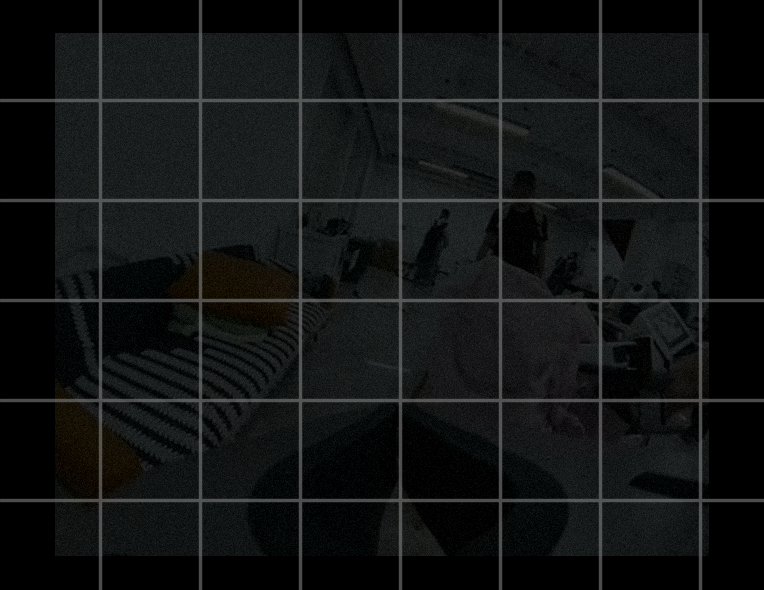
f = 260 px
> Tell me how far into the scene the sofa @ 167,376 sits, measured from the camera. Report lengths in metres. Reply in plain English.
I'd say 0.71 m.
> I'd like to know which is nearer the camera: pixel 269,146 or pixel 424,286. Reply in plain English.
Closer: pixel 269,146
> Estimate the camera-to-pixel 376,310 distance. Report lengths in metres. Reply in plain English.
Depth: 2.84 m.
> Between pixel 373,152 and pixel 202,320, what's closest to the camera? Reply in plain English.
I'd say pixel 202,320.
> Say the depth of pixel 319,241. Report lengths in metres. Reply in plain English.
2.06 m.
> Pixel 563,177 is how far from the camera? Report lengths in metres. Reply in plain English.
It's 3.37 m away.
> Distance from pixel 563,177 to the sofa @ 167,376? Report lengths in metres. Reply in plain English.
roughly 4.93 m
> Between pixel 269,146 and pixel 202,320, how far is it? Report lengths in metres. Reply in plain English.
They're about 1.23 m apart.
